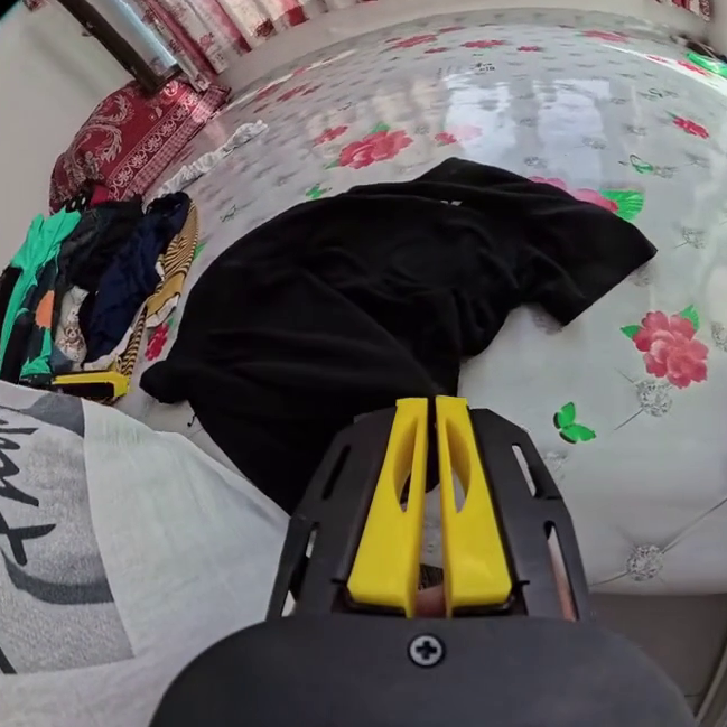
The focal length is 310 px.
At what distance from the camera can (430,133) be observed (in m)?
0.52

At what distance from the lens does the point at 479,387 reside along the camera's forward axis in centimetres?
28.4

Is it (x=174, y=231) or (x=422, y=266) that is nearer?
(x=422, y=266)

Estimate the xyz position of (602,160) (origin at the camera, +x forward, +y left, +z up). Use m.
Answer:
(0.345, -0.348, 0.336)

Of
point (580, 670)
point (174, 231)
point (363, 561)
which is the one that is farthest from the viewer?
point (174, 231)

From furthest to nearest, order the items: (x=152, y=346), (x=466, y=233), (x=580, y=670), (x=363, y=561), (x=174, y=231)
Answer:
1. (x=174, y=231)
2. (x=152, y=346)
3. (x=466, y=233)
4. (x=363, y=561)
5. (x=580, y=670)

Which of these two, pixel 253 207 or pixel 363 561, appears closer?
pixel 363 561

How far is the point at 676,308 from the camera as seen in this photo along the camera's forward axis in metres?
0.23

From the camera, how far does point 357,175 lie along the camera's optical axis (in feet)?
1.75

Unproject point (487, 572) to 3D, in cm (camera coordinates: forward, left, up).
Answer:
(5.3, -2.5, -4.4)

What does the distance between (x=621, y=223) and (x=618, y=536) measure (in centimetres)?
33.5

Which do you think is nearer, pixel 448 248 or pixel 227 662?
pixel 227 662

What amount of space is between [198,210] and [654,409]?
1.08 metres

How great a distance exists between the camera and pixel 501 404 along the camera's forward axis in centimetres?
26.9

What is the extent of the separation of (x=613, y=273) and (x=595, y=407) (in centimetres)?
16.0

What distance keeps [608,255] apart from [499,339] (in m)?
0.17

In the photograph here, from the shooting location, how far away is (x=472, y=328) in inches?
11.78

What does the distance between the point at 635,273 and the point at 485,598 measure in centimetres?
38.0

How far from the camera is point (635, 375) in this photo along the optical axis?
223mm

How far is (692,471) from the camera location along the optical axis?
6.43 inches

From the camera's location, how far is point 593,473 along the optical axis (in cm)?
20.8

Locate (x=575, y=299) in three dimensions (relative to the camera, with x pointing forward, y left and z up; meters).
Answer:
(0.267, -0.208, 0.071)

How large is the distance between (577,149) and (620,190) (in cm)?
12.4
